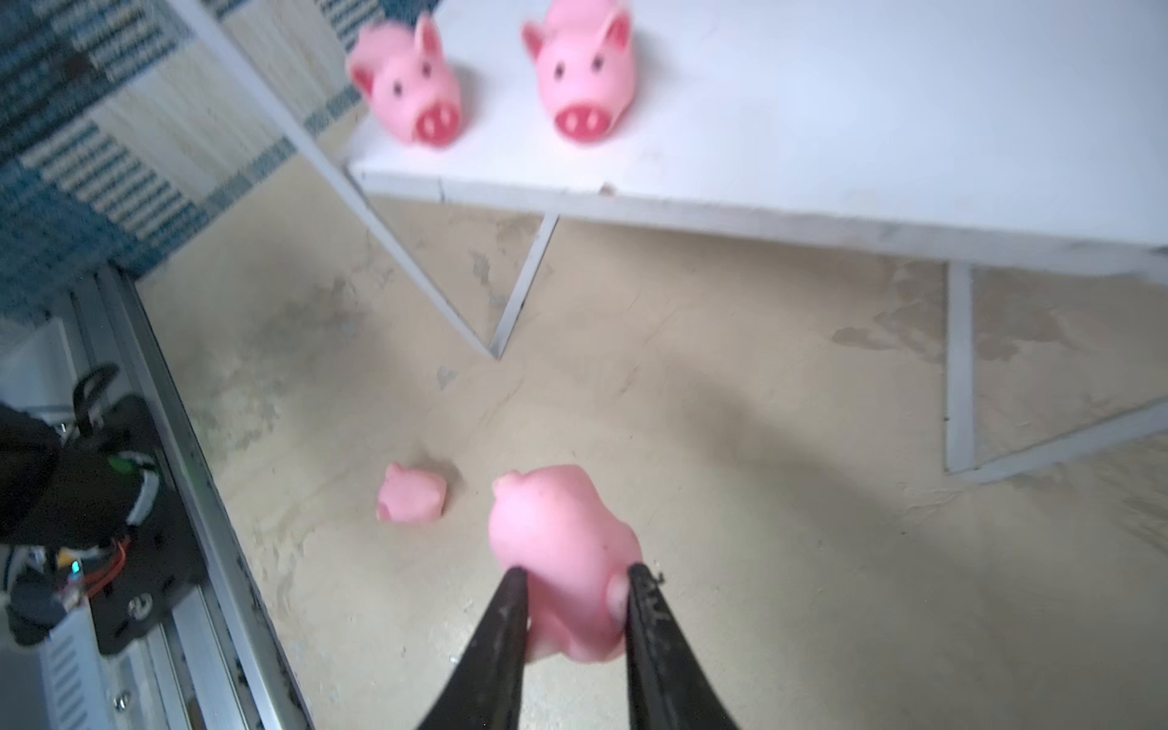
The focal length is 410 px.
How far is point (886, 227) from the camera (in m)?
0.103
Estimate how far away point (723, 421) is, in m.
0.252
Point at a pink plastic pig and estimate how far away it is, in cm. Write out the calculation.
Pixel: (581, 44)
Opposite edges: (536, 75), (635, 65)
Span in pixels = √((635 - 536)² + (75 - 65)²) = 100 px
True span ≈ 3.0 cm
Depth = focal length × true span / span in pixels = 410 × 3.0 / 100 = 12.3 cm
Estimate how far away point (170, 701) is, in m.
0.257
